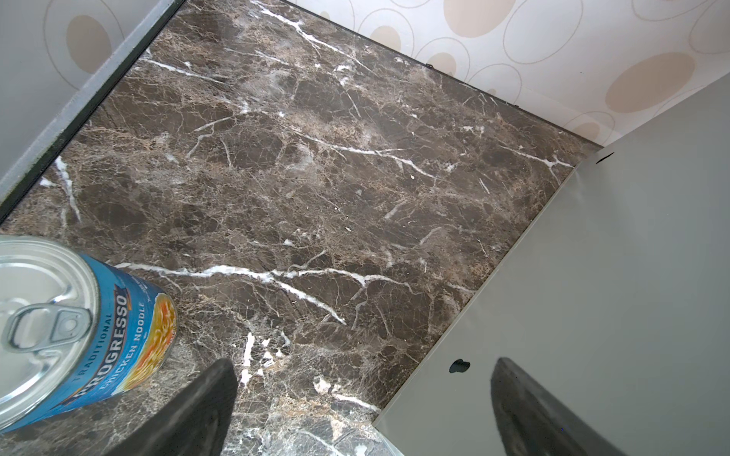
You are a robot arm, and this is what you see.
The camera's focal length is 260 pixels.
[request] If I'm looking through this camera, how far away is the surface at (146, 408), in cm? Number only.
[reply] 20.1
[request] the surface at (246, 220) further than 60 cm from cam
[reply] No
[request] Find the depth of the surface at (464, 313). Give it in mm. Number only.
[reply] 295
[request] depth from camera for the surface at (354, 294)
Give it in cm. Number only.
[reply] 27.9
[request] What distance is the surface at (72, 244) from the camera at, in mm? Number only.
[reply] 224
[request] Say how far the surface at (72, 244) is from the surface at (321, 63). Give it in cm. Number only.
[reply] 34.8
